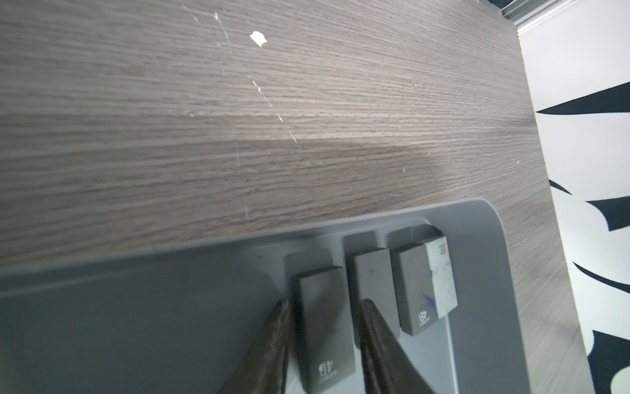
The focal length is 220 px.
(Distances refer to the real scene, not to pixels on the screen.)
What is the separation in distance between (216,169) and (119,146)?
3.2 cm

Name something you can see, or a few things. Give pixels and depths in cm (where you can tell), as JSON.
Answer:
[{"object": "box wall", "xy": [495, 255]}, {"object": "dark grey eraser", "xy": [324, 327], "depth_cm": 9.2}]

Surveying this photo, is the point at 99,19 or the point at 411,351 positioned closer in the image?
the point at 99,19

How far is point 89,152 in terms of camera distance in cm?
7.3

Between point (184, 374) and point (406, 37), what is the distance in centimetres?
23.5

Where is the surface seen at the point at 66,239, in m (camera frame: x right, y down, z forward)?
(-0.079, 0.014, 0.068)

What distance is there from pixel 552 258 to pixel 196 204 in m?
0.420

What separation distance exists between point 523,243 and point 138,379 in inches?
13.36

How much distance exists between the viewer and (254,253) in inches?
3.58

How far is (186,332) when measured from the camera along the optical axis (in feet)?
0.252

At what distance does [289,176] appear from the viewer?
109 millimetres

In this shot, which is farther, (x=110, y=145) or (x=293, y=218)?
(x=293, y=218)

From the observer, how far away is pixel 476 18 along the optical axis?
265mm

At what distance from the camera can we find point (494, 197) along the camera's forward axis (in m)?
0.226

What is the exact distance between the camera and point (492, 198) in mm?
223

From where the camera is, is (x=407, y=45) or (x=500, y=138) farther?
(x=500, y=138)

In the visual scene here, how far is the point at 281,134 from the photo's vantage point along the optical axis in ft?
0.361

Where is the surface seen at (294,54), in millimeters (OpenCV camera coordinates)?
(-14, -69, 121)
